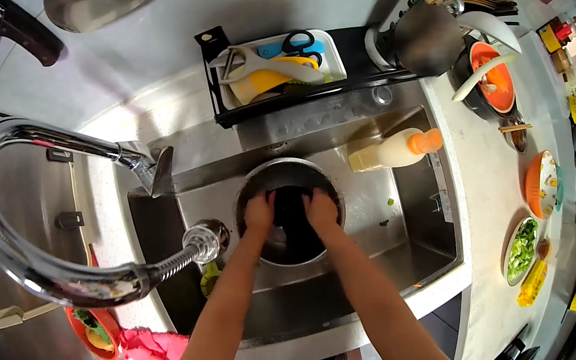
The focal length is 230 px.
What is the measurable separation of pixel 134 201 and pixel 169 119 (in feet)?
0.626

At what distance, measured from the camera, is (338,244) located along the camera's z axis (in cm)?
41.5

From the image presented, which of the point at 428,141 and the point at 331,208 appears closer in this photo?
the point at 428,141

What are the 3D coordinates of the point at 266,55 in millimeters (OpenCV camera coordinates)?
(-31, -182, 295)

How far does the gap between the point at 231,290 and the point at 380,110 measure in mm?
422

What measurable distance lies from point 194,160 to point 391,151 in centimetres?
35.7

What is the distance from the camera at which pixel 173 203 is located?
0.568m

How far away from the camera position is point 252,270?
1.398ft

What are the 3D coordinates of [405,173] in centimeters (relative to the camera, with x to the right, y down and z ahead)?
(32.8, -1.4, 57.2)

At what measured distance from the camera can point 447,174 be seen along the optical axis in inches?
15.39

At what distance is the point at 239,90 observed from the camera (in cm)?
29.4

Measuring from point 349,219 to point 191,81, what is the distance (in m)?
0.522

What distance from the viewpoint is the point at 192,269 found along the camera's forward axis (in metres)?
0.551

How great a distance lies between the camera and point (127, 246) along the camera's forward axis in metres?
0.364

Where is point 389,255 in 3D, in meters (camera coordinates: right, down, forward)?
(0.316, 0.238, 0.629)

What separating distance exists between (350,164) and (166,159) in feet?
1.536

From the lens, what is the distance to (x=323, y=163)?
603 millimetres

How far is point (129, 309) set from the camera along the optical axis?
35.8 centimetres

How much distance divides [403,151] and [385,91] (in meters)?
0.122
